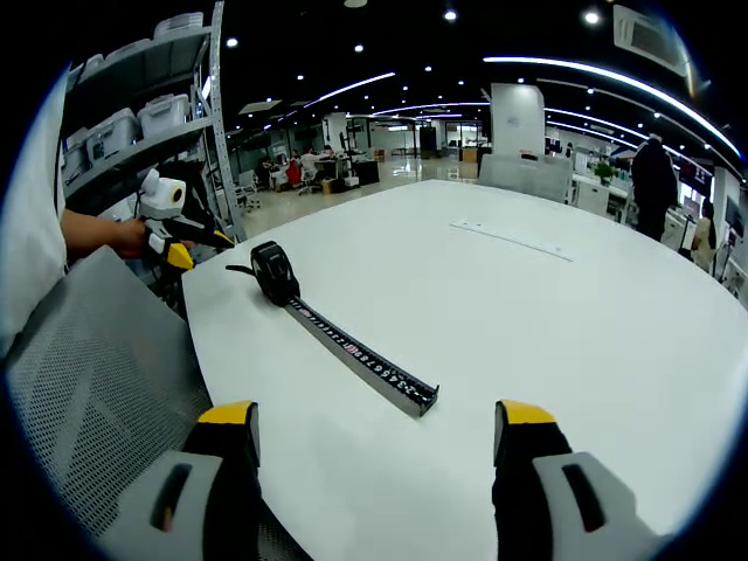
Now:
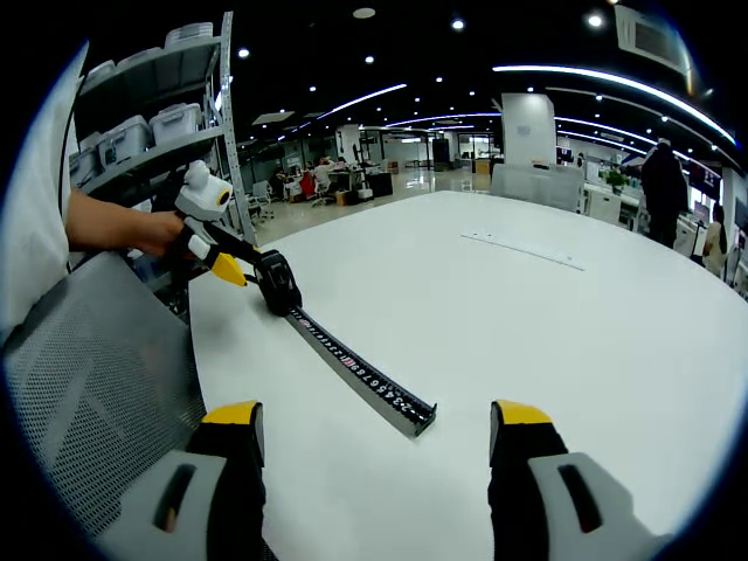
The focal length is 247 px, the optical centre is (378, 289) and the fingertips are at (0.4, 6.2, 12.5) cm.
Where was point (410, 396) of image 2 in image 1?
[414, 379]
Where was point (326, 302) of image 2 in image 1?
[324, 291]
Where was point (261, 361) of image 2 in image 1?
[263, 352]
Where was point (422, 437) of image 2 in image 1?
[426, 417]
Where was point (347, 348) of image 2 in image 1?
[349, 336]
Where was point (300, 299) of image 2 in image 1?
[298, 289]
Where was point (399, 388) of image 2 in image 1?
[402, 372]
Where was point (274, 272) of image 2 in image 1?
[272, 264]
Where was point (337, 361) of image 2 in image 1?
[340, 348]
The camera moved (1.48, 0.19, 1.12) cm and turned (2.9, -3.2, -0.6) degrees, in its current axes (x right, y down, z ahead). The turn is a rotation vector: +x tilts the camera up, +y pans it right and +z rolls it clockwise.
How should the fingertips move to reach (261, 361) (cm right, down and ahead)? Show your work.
Match in image 1: (263, 352)
Lens distortion: too large to triangulate
Estimated depth: about 25.7 cm
Right of the camera: about -13.7 cm
Down from the camera: about 8.5 cm
Offset = (right, down, depth) - fingertips = (-13.7, 8.5, 25.7) - (0.4, 6.2, 12.5) = (-14.1, 2.3, 13.2) cm
Would closing now pinch that exact spot? no
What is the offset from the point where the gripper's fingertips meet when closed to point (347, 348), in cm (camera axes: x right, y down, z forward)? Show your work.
Match in image 1: (349, 336)
Lens distortion: small
With the camera's turn undone = (349, 336) rotated by (-2.9, 3.2, 0.6) degrees = (362, 349)
Parallax in x = 362 - 347 = 15 px
Pixels from centre = 362 - 378 = -16 px
Depth = (focal length * move right - pixels from centre * move ahead) / parallax = (247 * 1.48 - (-16) * 1.12) / 15 = (365.56 - (-17.92)) / 15 = 383.48 / 15 = 25.6 cm
Right of the camera: about -3.3 cm
Down from the camera: about 6.3 cm
Offset = (right, down, depth) - fingertips = (-3.3, 6.3, 25.6) - (0.4, 6.2, 12.5) = (-3.7, 0.1, 13.1) cm
Would closing now pinch that exact spot? no
